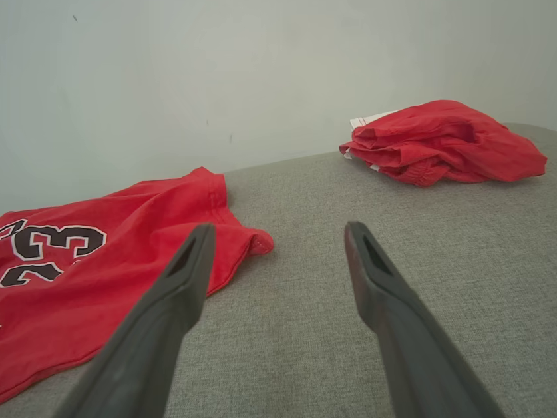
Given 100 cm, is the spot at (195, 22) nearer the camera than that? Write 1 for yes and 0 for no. 1
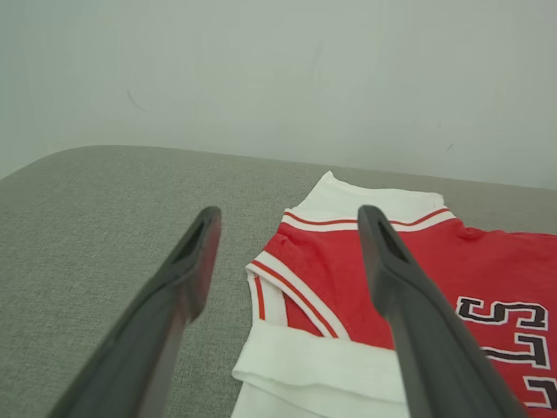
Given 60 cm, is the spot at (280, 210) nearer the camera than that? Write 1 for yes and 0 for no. 1
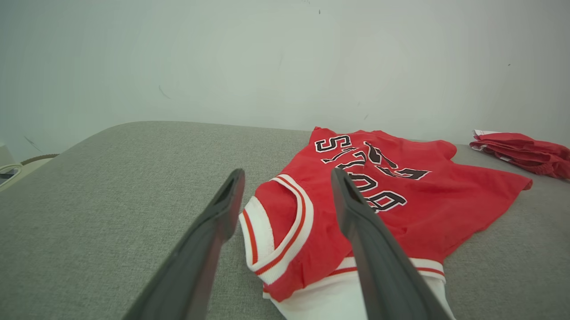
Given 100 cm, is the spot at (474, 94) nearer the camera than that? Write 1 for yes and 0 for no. 1
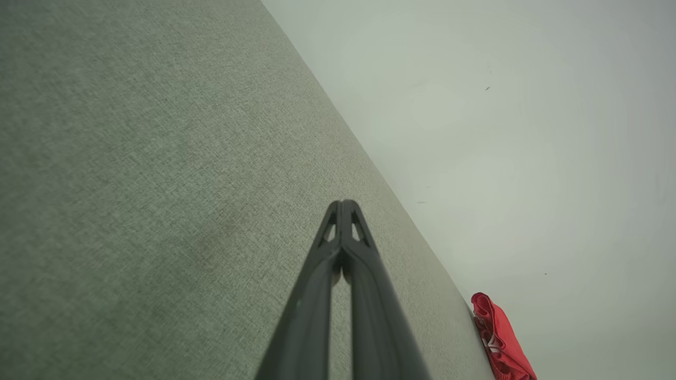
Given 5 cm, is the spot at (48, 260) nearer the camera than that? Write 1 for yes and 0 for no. 0
